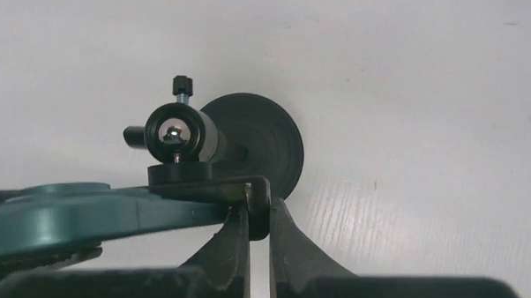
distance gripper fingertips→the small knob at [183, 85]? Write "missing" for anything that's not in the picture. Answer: 69 mm
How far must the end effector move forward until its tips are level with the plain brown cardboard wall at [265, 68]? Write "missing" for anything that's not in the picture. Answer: missing
